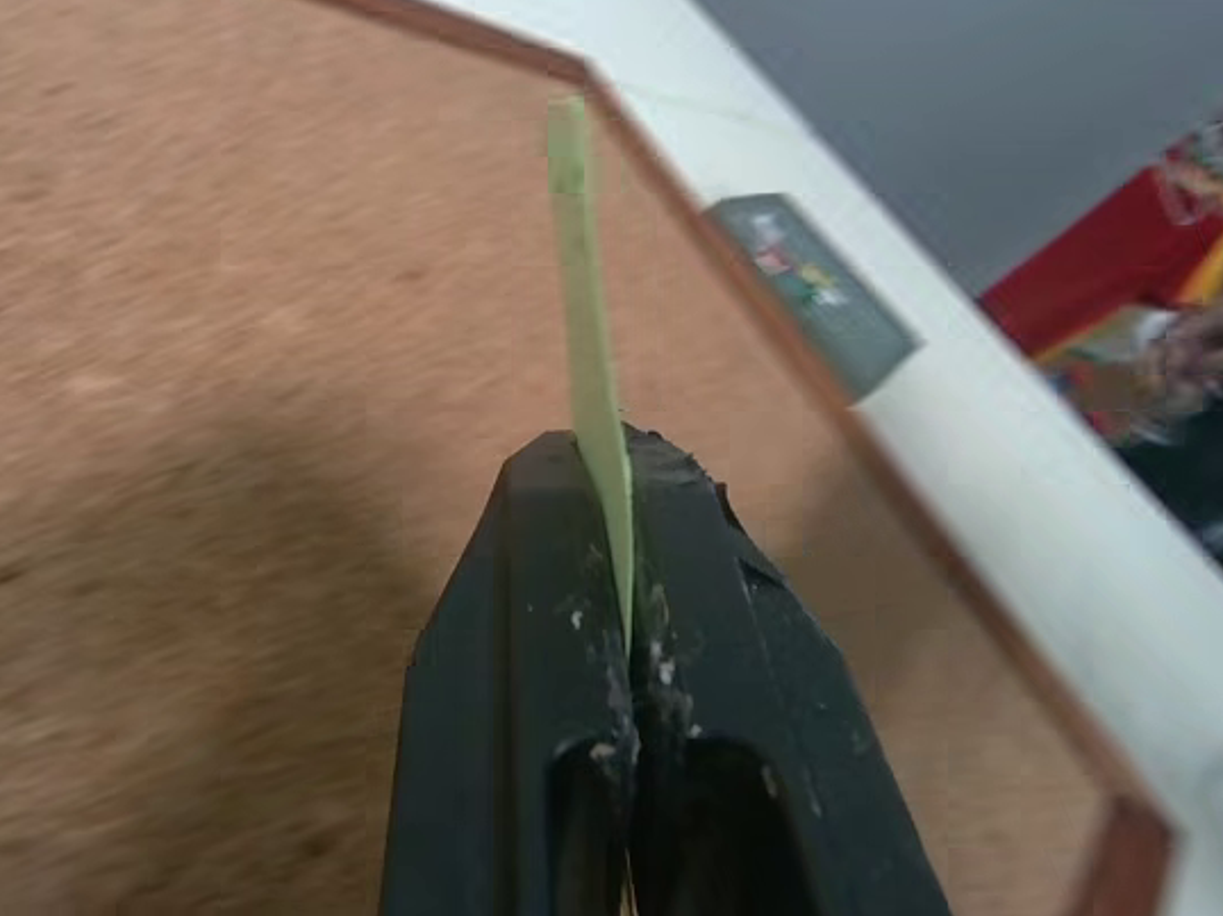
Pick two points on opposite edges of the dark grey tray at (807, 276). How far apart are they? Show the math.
Real size ≈ 9.4 cm
Opposite edges: (740, 196), (890, 376)
Apparent size = √((890 − 740)² + (376 − 196)²) = 234 px
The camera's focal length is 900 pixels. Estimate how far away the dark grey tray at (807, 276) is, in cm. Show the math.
Depth = focal length × real size / apparent size = 900 × 9.4 / 234 = 36.2 cm
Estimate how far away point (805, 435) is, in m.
0.243
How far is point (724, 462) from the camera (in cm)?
20.4
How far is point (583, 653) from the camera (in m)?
0.062
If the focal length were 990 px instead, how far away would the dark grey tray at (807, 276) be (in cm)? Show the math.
Depth = focal length × real size / apparent size = 990 × 9.4 / 234 = 39.8 cm
